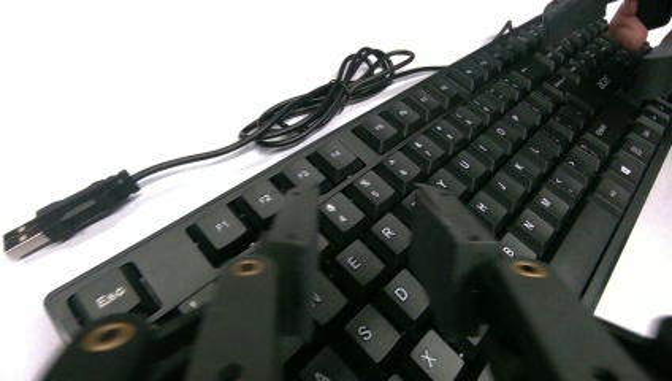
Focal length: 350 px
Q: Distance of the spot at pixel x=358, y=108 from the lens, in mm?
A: 207 mm
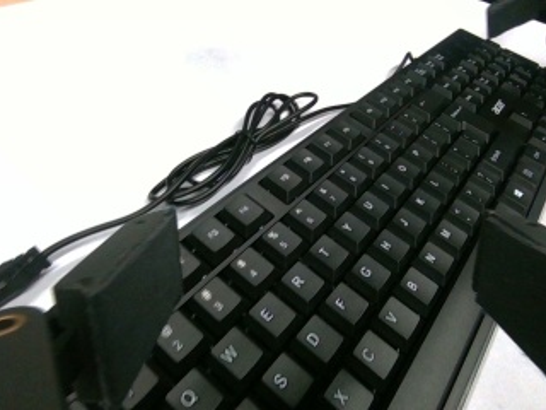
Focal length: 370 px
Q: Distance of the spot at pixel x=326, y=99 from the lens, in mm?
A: 273 mm
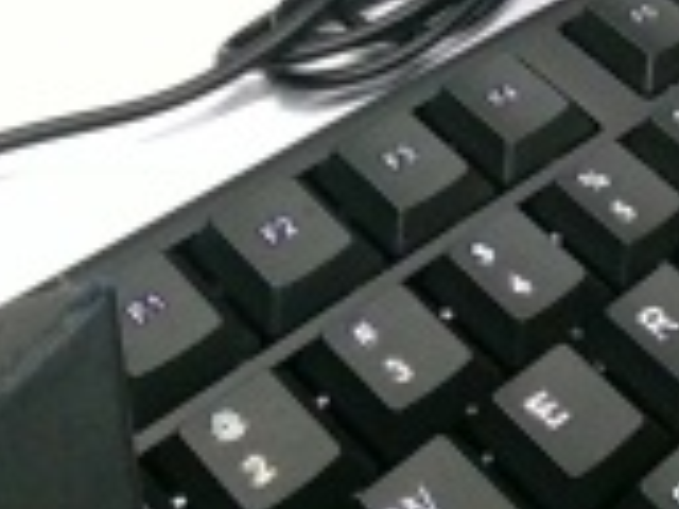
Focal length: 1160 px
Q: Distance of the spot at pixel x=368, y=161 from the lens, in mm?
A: 154 mm
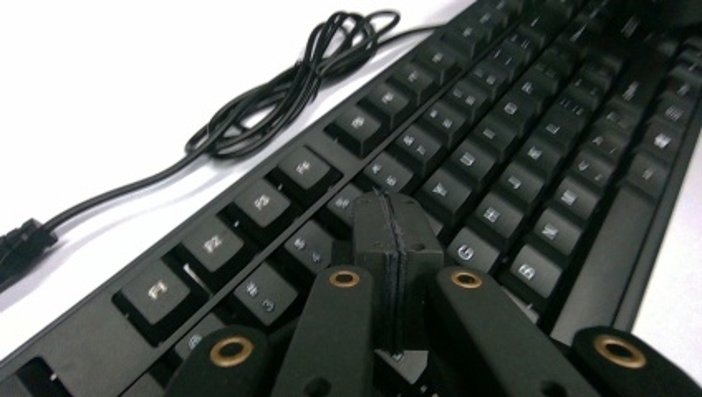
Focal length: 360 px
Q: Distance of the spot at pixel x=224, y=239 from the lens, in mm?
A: 106 mm
